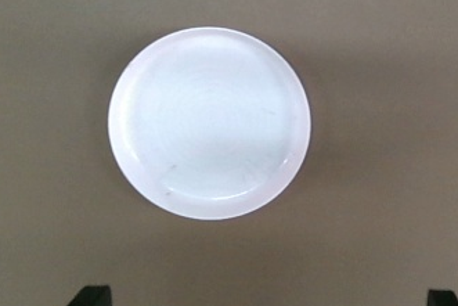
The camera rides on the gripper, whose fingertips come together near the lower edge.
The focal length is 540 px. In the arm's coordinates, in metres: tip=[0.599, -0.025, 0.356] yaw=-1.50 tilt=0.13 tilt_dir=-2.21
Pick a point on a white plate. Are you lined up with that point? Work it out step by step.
White plate: pixel (209, 108)
Spot straight below the gripper: (256, 96)
Error right in the picture ≈ -0.045 m
Error up in the picture ≈ -0.011 m
Picture right, in the arm's axes = (cos(yaw), sin(yaw)) = (cos(-1.50), sin(-1.50)) = (0.071, -0.997)
Picture up, in the arm's axes = (-sin(yaw), cos(yaw)) = (0.997, 0.071)
Move = error right × picture right + error up × picture up = -0.045 × (0.071, -0.997) + (-0.011) × (0.997, 0.071) = (-0.014, 0.044) m
New position = tip + move = (0.599, -0.025) + (-0.014, 0.044) = (0.585, 0.019) m
Length of the move = √((-0.014)² + 0.044²) = 0.046 m
Lined up (within 0.02 m)? 0.046 ≥ 0.02, so no
